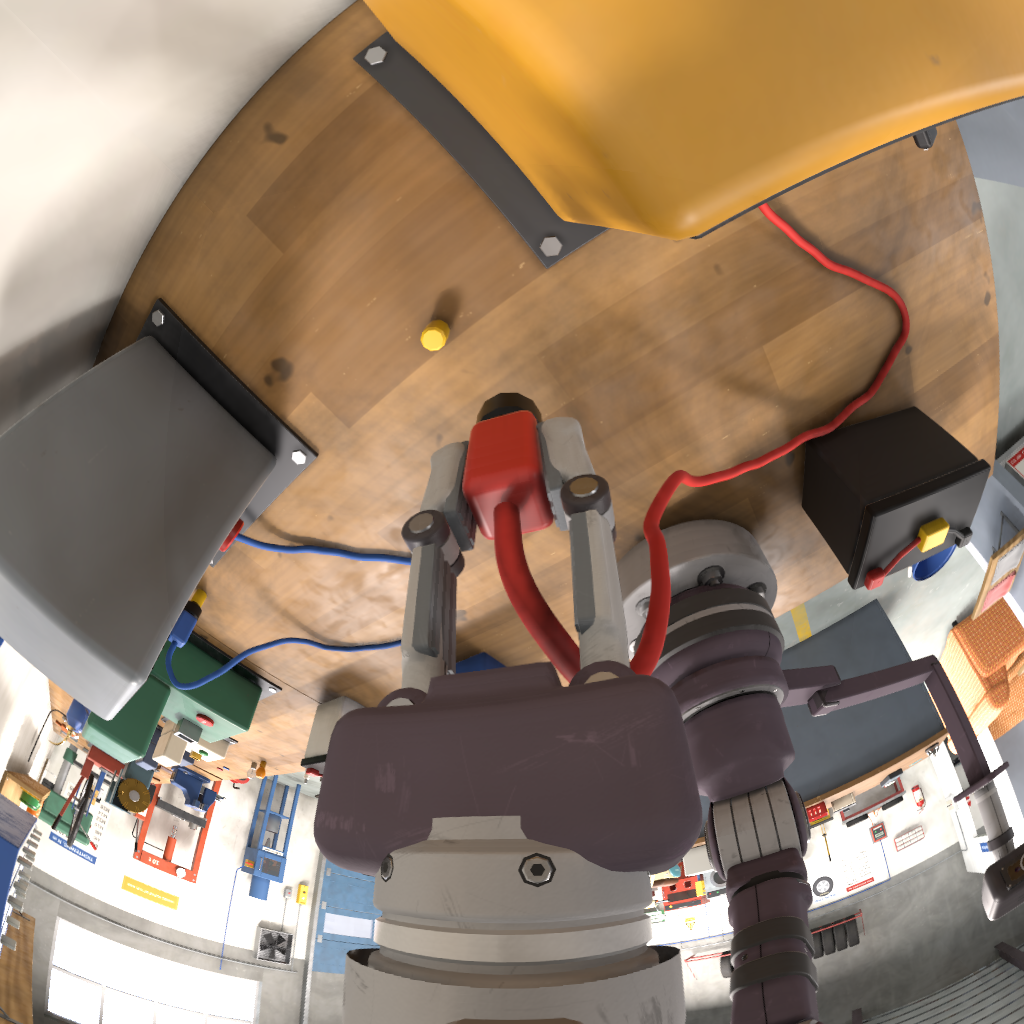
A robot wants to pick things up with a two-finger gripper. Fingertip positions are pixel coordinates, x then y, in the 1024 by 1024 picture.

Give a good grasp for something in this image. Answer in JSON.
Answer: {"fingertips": [[412, 317], [462, 345]]}

